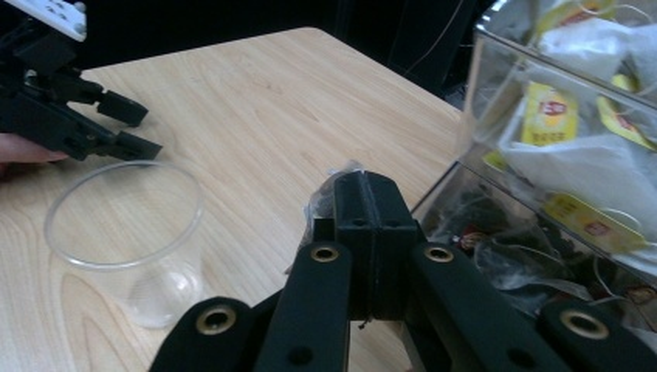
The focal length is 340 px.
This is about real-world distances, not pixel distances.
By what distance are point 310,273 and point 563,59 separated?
136 mm

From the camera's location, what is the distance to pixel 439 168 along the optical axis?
14.85 inches

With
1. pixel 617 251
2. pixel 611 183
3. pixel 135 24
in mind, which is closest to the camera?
pixel 611 183

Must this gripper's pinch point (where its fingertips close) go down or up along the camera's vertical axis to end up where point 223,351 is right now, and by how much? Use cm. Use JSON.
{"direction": "down", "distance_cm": 1.9}

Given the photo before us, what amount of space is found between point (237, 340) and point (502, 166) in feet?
0.487

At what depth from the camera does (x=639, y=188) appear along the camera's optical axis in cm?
11.0

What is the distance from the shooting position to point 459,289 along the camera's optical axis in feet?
0.203

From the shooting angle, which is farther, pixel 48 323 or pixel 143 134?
pixel 143 134

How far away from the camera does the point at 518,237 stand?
19.0cm

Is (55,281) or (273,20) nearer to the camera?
(55,281)

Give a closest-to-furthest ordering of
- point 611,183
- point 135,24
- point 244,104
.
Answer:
point 611,183
point 244,104
point 135,24

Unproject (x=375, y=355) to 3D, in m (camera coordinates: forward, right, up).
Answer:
(0.225, 0.032, -0.114)

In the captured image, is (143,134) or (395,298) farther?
(143,134)

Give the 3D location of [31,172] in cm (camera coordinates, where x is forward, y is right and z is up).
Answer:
(29.3, -26.0, 1.1)

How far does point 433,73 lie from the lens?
4.938 ft

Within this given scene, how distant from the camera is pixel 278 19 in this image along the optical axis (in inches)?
47.96

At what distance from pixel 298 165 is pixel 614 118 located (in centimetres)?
25.8

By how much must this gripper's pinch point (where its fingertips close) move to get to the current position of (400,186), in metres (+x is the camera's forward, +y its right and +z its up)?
(0.233, 0.065, 0.005)

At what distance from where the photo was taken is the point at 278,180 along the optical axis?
1.077 ft

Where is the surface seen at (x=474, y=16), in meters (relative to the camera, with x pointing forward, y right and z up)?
(1.417, 0.622, 0.717)

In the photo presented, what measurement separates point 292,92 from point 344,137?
11.1 cm

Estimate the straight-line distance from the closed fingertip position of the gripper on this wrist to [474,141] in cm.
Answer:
8.1

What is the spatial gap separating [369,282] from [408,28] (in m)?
1.487

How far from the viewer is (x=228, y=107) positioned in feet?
1.323

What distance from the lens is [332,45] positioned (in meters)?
0.574

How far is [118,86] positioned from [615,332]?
1.587 feet

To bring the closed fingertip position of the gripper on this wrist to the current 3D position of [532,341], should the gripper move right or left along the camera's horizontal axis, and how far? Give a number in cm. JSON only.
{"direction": "right", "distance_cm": 2.1}
